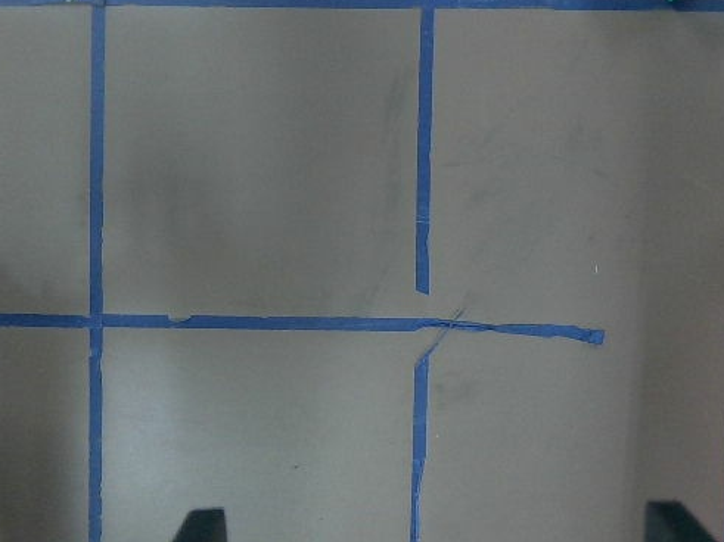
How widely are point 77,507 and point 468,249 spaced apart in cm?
35.2

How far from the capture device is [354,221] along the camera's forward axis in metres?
0.506

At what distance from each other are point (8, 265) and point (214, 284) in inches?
6.09

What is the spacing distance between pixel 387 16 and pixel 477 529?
1.267 feet

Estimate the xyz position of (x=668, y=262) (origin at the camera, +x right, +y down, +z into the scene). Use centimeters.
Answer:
(22.6, -0.6, 49.9)

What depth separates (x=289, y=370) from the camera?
0.511 m

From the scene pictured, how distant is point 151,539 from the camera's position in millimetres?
519

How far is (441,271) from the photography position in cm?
50.5

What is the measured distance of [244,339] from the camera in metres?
0.512

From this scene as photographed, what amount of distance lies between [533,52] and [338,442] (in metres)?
0.322

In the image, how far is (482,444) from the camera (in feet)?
1.668

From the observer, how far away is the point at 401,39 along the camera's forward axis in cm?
50.0

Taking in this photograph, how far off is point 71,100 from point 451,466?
391 mm

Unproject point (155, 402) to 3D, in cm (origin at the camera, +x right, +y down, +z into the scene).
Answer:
(-15.4, 9.9, 51.5)

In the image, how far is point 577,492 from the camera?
0.507 metres

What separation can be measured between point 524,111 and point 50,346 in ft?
1.286

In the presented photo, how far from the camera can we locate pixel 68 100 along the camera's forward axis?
510 mm

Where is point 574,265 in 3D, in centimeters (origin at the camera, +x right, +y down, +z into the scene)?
(15.7, -0.4, 50.1)
